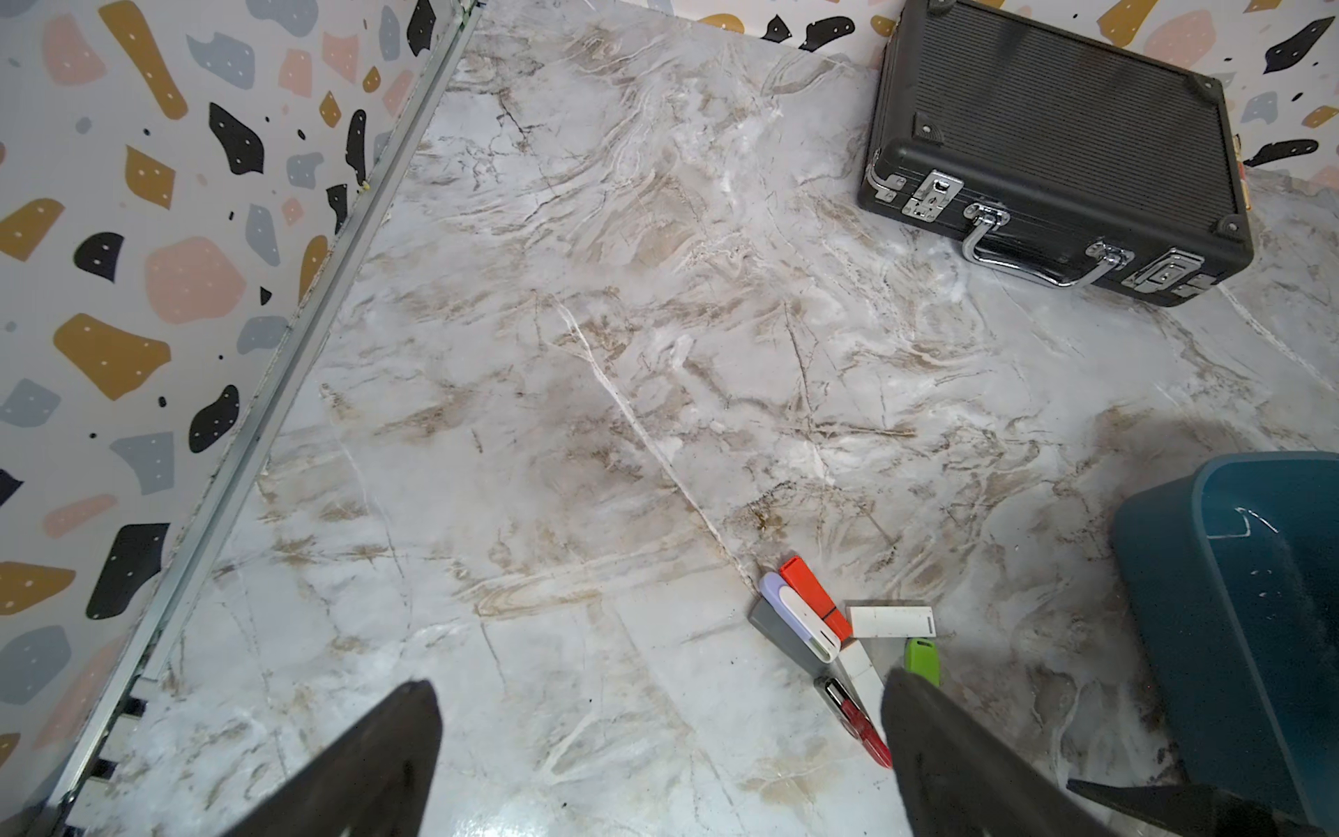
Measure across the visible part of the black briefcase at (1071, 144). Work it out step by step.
Actual span ~ 21.1 cm
Endpoints: (1028, 279), (1104, 44)
Span in the image = sqrt((1104 - 1028)**2 + (279 - 44)**2) = 247 px
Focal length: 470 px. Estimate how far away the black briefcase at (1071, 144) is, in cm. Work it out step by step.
Distance = focal length * actual span / span in the image = 470 * 21.1 / 247 = 40.1 cm
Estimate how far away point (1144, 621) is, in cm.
31.3
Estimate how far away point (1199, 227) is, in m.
0.359
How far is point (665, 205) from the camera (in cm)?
39.5
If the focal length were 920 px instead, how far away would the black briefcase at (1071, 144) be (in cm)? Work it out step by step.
Distance = focal length * actual span / span in the image = 920 * 21.1 / 247 = 78.6 cm
